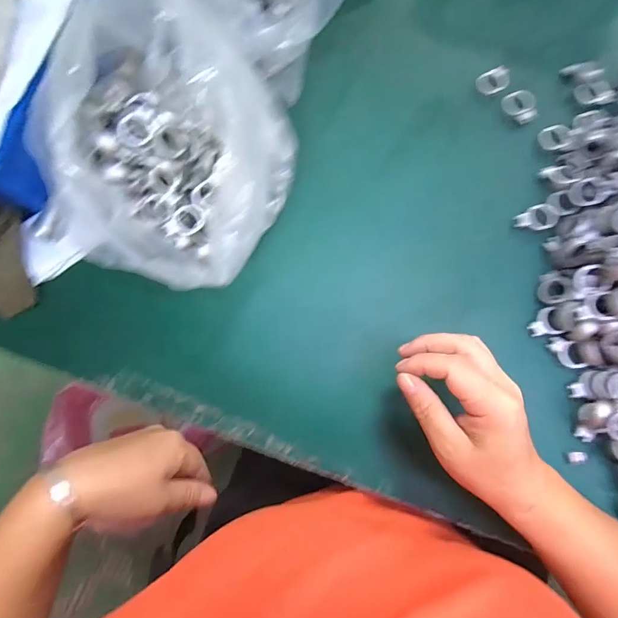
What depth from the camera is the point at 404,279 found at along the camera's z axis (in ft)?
1.265

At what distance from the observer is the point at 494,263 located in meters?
0.356

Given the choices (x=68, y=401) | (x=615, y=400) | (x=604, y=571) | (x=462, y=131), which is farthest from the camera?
(x=68, y=401)

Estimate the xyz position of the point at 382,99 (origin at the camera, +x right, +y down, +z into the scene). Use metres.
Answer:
(0.079, -0.225, 0.395)

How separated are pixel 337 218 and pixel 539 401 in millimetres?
258

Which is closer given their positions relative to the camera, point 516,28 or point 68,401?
point 516,28

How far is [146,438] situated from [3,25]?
0.353 metres

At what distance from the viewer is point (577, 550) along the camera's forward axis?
0.236 meters

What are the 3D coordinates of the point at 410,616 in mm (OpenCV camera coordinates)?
(51, 153, 189)

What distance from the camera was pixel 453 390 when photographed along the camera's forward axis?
0.791 ft

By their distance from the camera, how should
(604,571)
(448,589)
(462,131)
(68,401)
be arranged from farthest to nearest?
(68,401)
(462,131)
(604,571)
(448,589)

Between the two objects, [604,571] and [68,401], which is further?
[68,401]

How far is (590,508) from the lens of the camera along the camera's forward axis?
0.253m

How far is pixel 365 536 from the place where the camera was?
24.2 centimetres

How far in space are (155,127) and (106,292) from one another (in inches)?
6.17

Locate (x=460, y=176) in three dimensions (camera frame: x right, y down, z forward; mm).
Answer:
(153, -134, 369)

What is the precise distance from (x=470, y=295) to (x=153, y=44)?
1.147 ft

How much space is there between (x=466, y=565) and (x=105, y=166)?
39.4cm

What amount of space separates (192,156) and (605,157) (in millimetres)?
382

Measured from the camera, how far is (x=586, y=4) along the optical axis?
407 mm

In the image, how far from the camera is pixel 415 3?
0.405 meters

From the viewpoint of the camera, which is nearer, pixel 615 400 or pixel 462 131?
pixel 615 400

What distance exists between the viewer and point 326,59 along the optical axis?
0.403 metres
